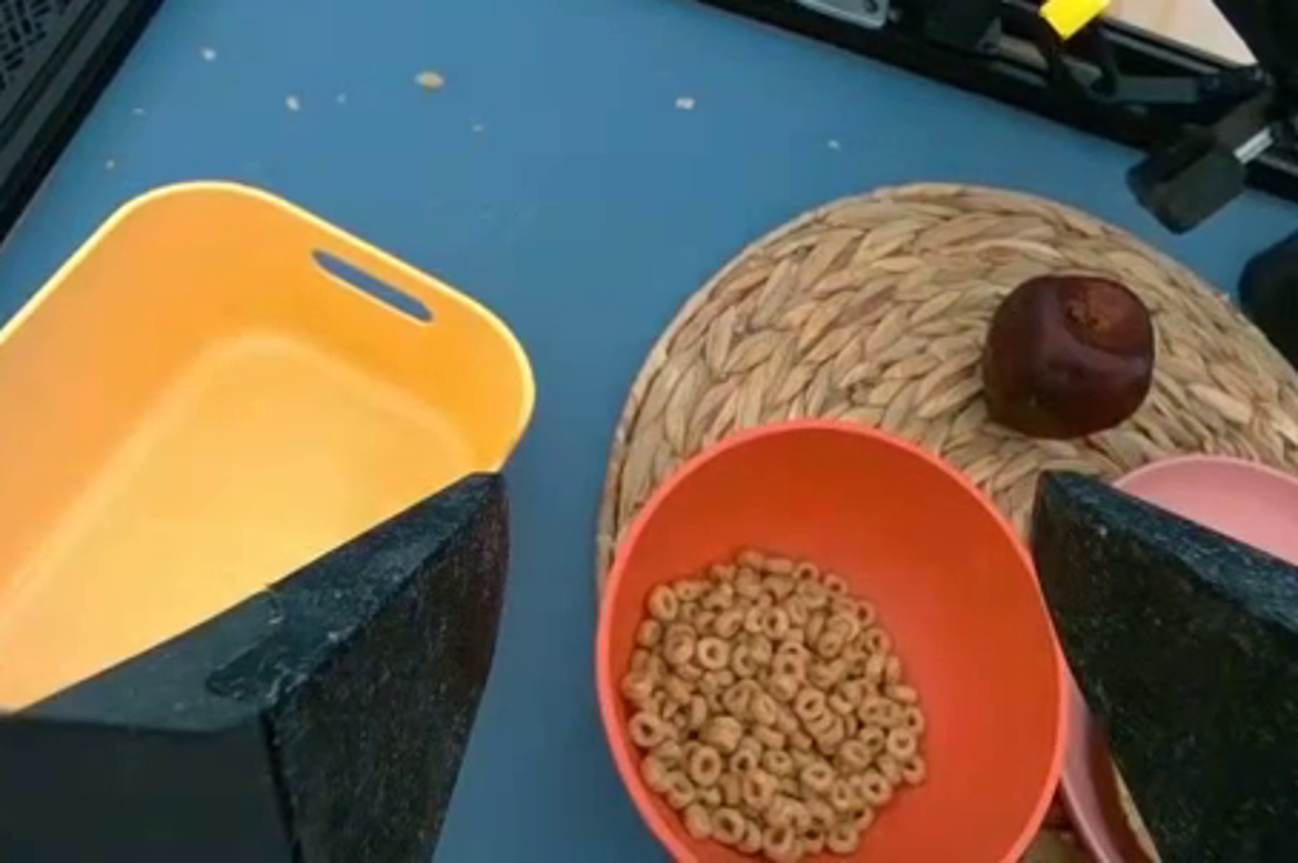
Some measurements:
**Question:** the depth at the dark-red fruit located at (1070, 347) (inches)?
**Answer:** about 13.6 inches

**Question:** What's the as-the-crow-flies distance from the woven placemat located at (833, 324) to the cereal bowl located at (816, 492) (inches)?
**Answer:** about 4.2 inches

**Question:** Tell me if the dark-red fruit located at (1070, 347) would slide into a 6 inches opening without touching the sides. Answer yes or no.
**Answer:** yes

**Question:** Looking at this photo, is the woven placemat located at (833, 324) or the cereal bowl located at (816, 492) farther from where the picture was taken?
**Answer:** the woven placemat

